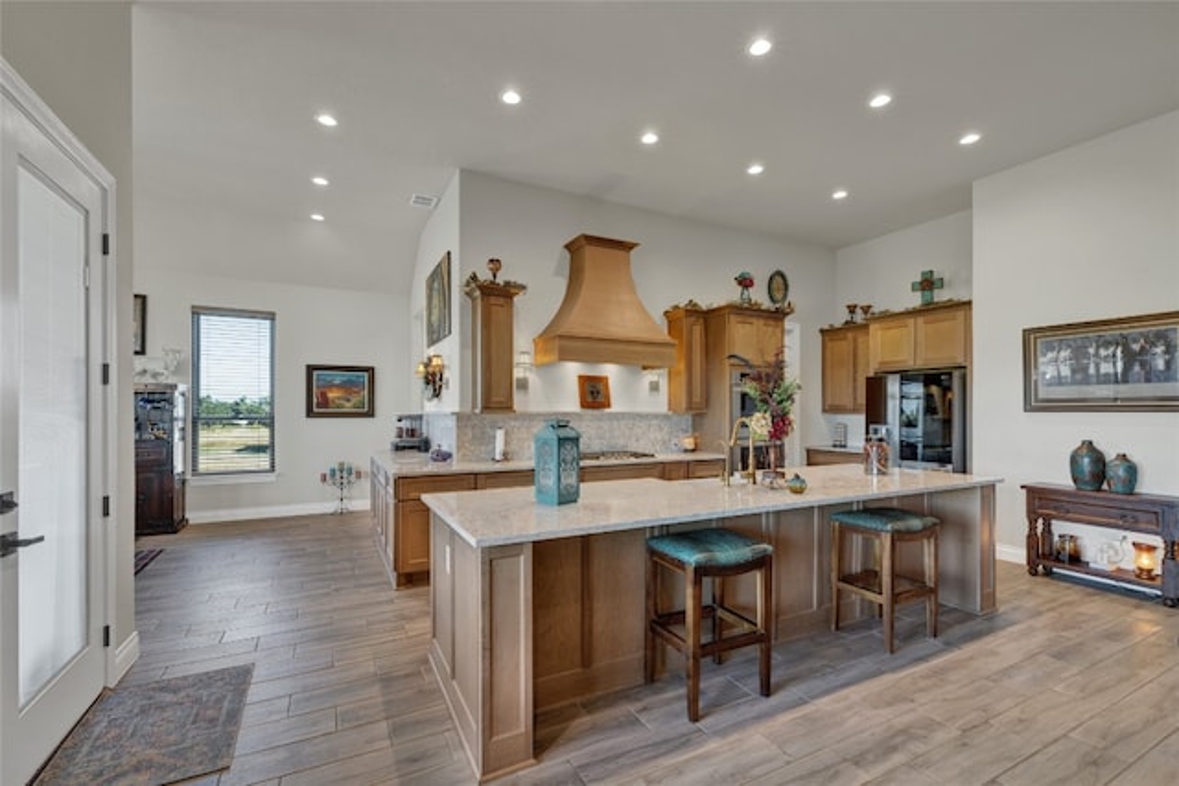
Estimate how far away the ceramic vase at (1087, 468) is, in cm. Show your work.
Edge pixels: (1087, 439), (1087, 491)
Actual size ≈ 39.4 cm
Apparent size = 491 − 439 = 52 px
Focal length ≈ 530 px
Distance from the camera = focal length × actual size ÷ apparent size = 530 × 39.4 ÷ 52 = 401.6 cm
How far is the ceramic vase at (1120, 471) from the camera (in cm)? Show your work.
Edge pixels: (1122, 452), (1122, 494)
Actual size ≈ 31.0 cm
Apparent size = 494 − 452 = 42 px
Distance from the camera = focal length × actual size ÷ apparent size = 530 × 31.0 ÷ 42 = 391.2 cm
